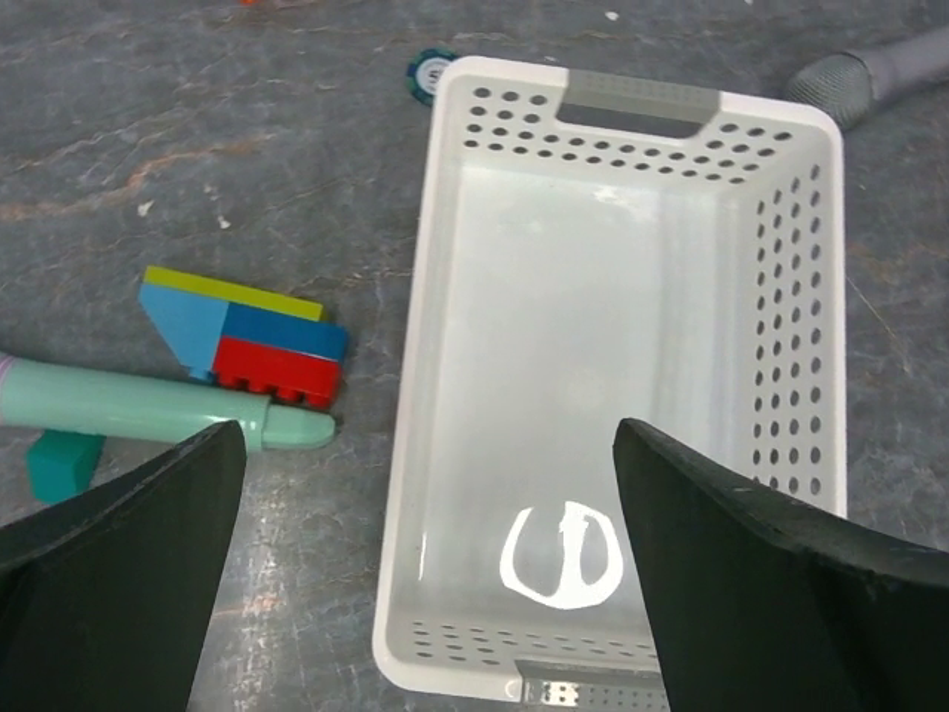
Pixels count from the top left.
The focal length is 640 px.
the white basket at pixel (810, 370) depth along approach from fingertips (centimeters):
11.6
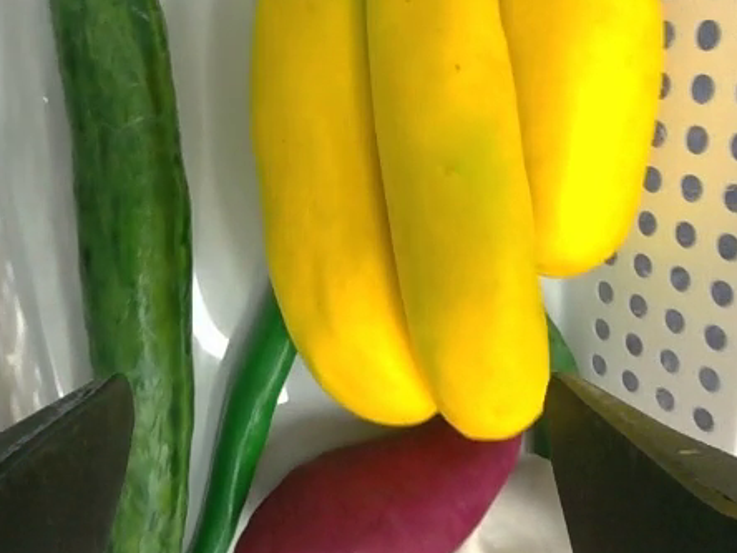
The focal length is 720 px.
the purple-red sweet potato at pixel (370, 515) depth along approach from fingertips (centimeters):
1.0
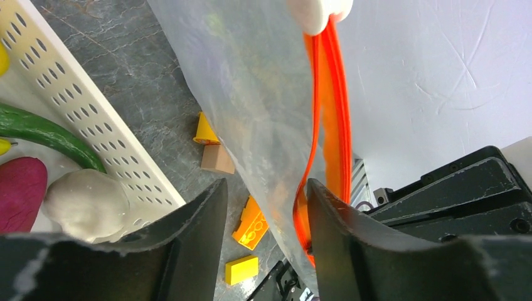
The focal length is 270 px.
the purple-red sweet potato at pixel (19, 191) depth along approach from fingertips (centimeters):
1.2
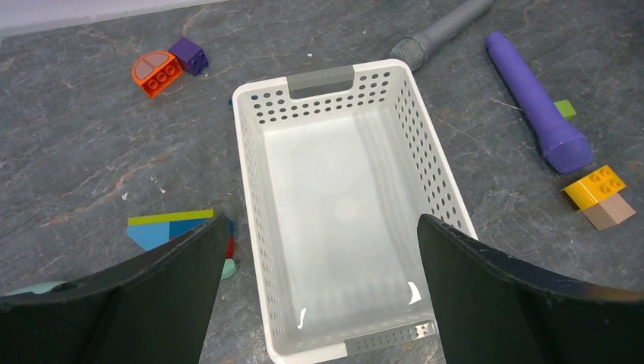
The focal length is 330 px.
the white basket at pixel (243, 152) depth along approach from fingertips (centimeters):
16.2
